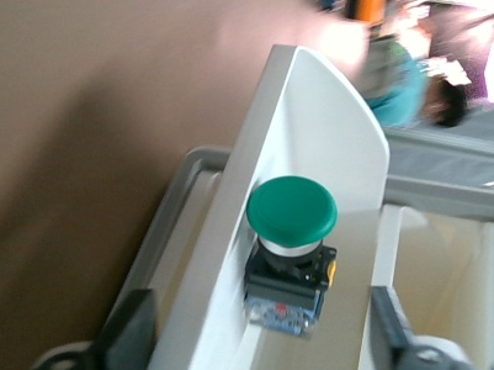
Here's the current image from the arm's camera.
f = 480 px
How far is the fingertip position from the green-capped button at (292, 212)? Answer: I estimate 34 millimeters.
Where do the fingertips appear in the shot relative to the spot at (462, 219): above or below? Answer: In the shot, the fingertips are below the spot at (462, 219).
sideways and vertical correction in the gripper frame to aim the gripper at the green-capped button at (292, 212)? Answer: It's 10 millimeters to the right and 32 millimeters up.
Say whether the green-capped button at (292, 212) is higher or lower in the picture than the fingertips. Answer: The green-capped button at (292, 212) is higher in the picture.
